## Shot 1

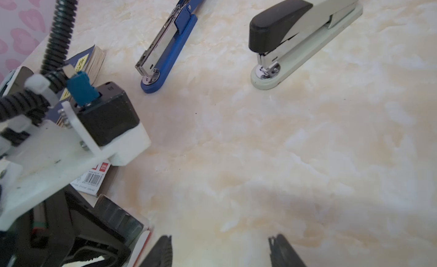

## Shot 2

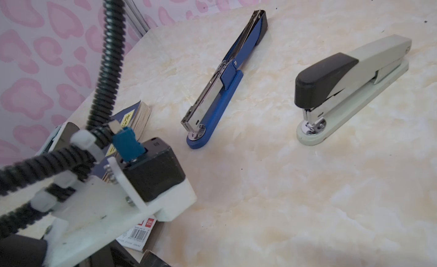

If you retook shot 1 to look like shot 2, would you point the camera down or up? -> up
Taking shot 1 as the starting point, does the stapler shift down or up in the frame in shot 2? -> down
